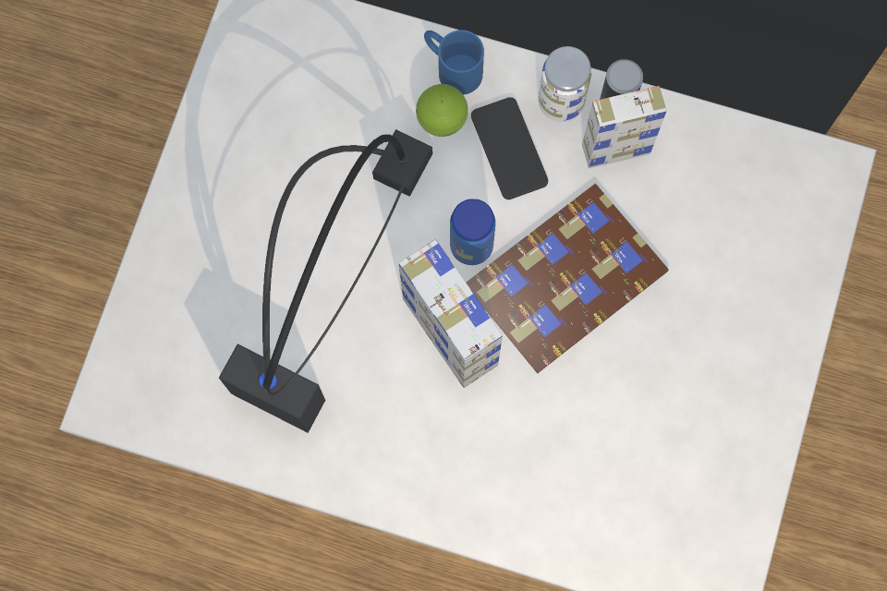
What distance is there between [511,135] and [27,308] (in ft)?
3.711

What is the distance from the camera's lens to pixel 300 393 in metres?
2.116

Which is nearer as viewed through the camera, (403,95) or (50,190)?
(403,95)

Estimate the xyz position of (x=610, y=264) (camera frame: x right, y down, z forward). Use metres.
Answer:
(0.245, -0.046, 2.279)

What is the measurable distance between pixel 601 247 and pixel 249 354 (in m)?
0.547

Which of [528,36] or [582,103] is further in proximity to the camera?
[528,36]

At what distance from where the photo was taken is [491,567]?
284.5cm

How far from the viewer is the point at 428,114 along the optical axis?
7.483 ft

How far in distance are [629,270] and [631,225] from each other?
0.068 metres

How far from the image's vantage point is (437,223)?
230.8 cm

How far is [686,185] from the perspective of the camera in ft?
7.613

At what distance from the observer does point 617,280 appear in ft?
7.459

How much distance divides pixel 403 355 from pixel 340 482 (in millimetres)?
205

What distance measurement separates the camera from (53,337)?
9.681 ft

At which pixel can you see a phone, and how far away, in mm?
(509,148), 2327 mm

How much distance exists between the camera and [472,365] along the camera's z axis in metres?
2.117

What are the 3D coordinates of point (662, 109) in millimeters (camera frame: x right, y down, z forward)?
(305, -259, 2152)

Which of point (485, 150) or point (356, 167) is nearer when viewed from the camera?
point (356, 167)
